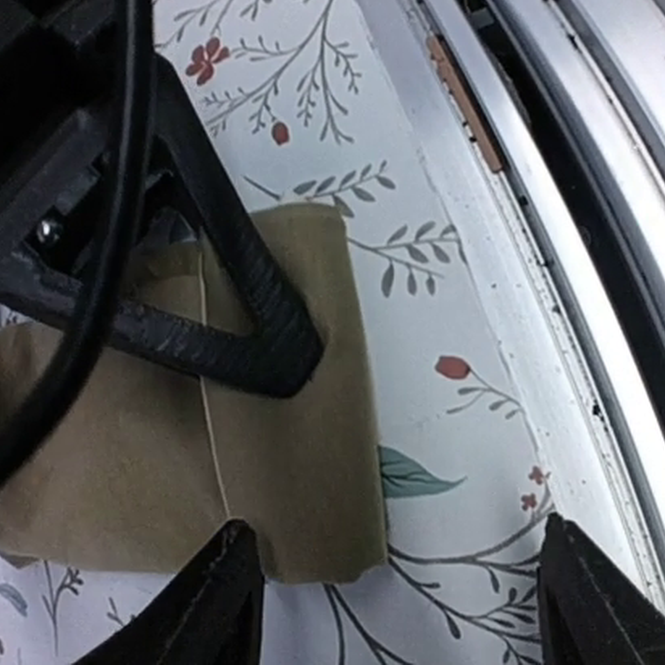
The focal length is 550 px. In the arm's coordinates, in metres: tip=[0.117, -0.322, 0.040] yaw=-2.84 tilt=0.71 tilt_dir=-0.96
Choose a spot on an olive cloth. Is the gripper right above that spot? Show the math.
Olive cloth: pixel (162, 455)
Where the gripper would land: (437, 510)
Offset right in the picture ≈ -0.073 m
Offset up in the picture ≈ 0.010 m
Picture right, in the arm's axes = (cos(yaw), sin(yaw)) = (cos(-2.84), sin(-2.84)) = (-0.955, -0.297)
Picture up, in the arm's axes = (-sin(yaw), cos(yaw)) = (0.297, -0.955)
Move = offset right × picture right + offset up × picture up = -0.073 × (-0.955, -0.297) + 0.010 × (0.297, -0.955) = (0.073, 0.012) m
New position = tip + move = (0.117, -0.322) + (0.073, 0.012) = (0.190, -0.310) m
Length of the move = √(0.073² + 0.012²) = 0.074 m
Lined up (within 0.02 m)? 0.074 ≥ 0.02, so no
